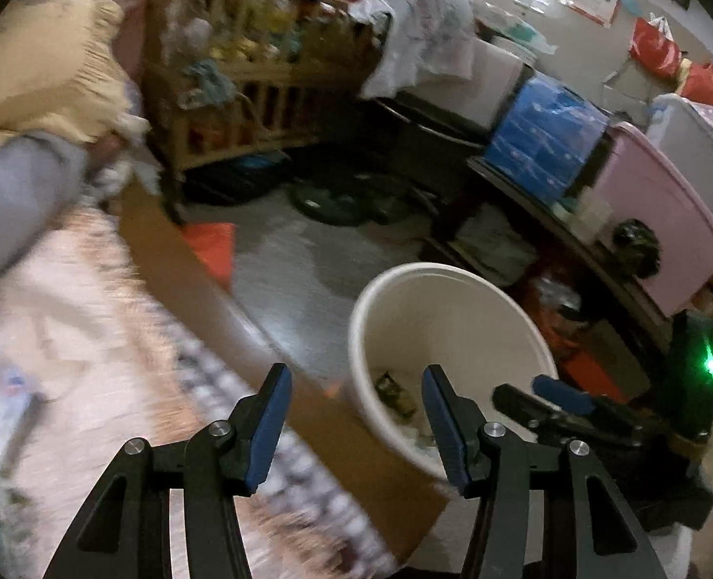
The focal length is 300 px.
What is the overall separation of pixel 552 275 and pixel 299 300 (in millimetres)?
860

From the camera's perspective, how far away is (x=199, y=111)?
2.297ft

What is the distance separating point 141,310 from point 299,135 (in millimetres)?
1065

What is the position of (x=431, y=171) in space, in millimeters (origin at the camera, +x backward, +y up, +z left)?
(-1259, 531, -336)

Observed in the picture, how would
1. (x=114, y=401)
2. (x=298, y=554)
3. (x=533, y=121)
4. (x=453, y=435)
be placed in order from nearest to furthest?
(x=453, y=435) < (x=298, y=554) < (x=114, y=401) < (x=533, y=121)

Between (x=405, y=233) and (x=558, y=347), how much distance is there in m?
0.744

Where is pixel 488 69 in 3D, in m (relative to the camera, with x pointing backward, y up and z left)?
(-0.782, 0.778, -0.460)

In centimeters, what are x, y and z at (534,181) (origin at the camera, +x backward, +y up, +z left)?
(-74.6, 32.4, -52.6)

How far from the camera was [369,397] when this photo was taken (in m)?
0.231

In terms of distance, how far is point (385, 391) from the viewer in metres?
0.491

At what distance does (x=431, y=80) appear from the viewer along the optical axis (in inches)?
34.90

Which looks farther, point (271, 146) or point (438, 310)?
point (271, 146)

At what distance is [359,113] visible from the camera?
1.188 metres

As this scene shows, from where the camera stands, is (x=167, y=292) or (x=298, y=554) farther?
(x=167, y=292)

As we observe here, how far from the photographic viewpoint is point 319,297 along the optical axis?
2.920ft

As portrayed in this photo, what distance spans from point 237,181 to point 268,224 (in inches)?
7.78

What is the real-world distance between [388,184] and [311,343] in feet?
2.741

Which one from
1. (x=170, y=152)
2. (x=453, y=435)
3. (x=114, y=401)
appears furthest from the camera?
(x=170, y=152)

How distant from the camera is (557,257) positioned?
2.840 ft

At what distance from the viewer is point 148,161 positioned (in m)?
0.803

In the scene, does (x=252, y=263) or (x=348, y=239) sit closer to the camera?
(x=252, y=263)

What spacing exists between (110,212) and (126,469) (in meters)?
0.351

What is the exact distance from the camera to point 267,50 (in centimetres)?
68.9
